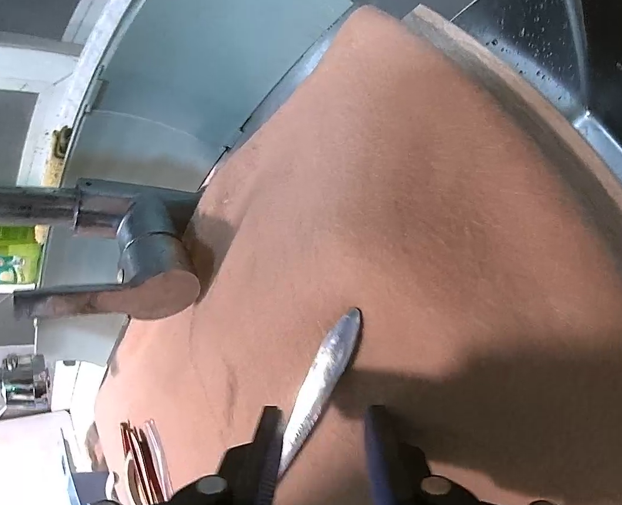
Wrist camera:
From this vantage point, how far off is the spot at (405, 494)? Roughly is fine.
3 in.

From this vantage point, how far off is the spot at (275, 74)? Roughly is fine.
9 in.

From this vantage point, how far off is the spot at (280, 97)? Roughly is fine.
9 in.

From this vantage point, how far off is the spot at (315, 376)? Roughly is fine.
5 in.

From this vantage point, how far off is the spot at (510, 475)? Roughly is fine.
3 in.

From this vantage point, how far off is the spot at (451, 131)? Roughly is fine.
4 in.

